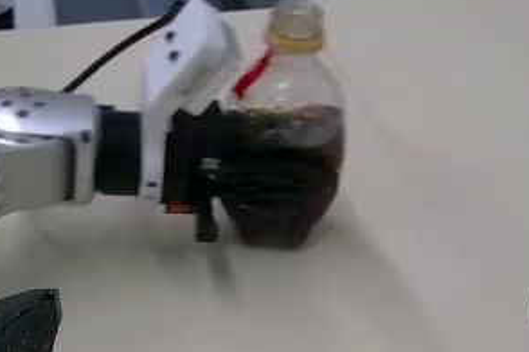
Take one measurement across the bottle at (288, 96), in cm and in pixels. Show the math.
Physical span ≈ 14.5 cm
Opposite edges: (278, 245), (296, 1)
Span in the image = √((296 − 278)² + (245 − 1)²) = 245 px
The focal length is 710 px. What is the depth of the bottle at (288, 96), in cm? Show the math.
Distance = focal length × physical span ÷ span in the image = 710 × 14.5 ÷ 245 = 42.0 cm
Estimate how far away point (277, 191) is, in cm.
41.2
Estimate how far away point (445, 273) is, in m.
0.44
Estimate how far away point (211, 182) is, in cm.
39.8
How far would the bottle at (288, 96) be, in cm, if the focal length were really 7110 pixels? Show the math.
Distance = focal length × physical span ÷ span in the image = 7110 × 14.5 ÷ 245 = 420.8 cm
